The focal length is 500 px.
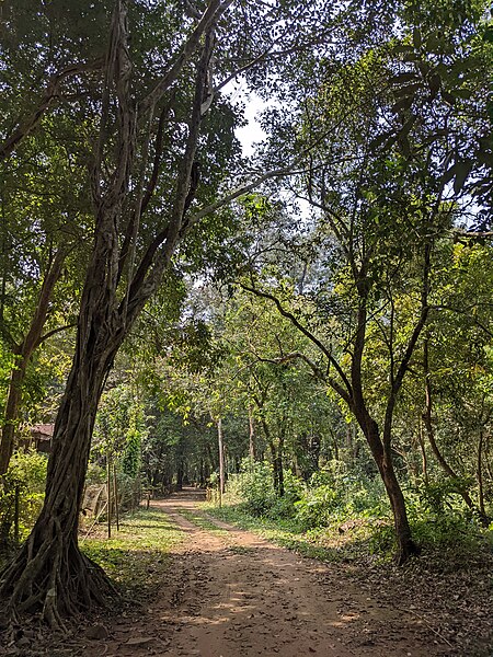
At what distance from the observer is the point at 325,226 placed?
9.67 m

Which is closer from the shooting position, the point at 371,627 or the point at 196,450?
the point at 371,627

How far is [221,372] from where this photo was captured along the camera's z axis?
1725cm

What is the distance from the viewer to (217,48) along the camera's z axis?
24.8 feet

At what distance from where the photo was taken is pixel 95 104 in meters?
7.50

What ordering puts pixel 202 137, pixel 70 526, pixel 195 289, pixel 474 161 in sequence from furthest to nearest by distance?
pixel 195 289 → pixel 202 137 → pixel 70 526 → pixel 474 161

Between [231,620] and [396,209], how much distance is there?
178 inches

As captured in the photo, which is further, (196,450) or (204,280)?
(196,450)

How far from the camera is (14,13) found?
589 cm

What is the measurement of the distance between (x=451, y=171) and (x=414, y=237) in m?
2.54

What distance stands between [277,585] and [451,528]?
2.76 m

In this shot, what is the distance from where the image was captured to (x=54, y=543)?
529 centimetres

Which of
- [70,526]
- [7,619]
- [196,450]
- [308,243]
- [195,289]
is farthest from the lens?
[196,450]

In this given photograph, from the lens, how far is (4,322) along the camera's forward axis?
736 centimetres

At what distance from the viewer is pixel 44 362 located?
12.8m

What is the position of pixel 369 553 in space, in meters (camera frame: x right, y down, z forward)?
(2.12, 3.87, 8.55)

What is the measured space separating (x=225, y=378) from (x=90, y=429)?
426 inches

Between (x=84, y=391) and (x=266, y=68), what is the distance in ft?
18.6

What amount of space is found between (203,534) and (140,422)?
746 centimetres

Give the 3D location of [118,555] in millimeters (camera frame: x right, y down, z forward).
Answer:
(-2293, 4084, 8945)

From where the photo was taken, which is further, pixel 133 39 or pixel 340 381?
pixel 340 381

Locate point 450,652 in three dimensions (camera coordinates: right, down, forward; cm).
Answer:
(172, 272, 419)

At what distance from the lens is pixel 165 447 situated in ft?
124
